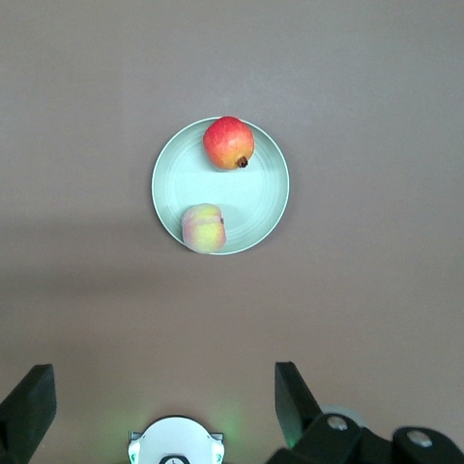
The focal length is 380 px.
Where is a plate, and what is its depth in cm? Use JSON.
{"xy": [250, 195], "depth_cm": 62.9}
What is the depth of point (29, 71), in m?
0.592
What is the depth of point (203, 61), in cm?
58.9
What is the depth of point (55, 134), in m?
0.613
